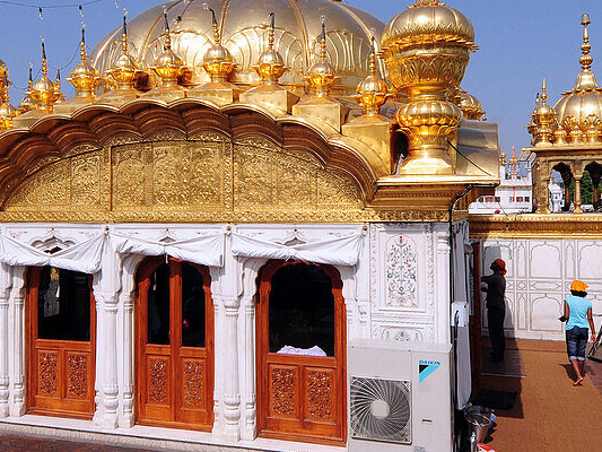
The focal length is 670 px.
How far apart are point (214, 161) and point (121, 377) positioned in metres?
3.02

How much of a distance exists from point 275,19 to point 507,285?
8.91m

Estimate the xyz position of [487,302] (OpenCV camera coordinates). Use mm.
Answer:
(3807, 1543, 13937)

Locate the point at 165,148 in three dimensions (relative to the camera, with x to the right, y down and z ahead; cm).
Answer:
(-172, -99, 838)

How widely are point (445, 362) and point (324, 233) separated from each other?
6.44 ft

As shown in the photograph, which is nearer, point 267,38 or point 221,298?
point 221,298

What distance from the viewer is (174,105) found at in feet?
26.0

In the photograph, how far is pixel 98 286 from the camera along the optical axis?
28.4 ft

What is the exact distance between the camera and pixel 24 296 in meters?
9.13

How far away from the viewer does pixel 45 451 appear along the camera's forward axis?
8331mm

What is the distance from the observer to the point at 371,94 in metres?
7.66

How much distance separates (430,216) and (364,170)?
2.88 ft

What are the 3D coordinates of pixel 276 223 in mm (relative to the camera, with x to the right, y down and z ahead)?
(-300, -42, 7927)

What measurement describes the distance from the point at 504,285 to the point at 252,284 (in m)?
7.74

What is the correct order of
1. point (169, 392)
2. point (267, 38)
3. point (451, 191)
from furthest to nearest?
point (267, 38) > point (169, 392) > point (451, 191)

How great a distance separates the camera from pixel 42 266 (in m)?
8.97

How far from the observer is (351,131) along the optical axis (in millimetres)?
7478

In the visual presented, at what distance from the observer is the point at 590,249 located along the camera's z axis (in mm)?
15529

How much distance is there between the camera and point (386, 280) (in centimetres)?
753

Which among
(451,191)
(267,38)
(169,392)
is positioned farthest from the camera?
(267,38)

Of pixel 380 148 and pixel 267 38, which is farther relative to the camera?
pixel 267 38

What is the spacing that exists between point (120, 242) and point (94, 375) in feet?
6.14
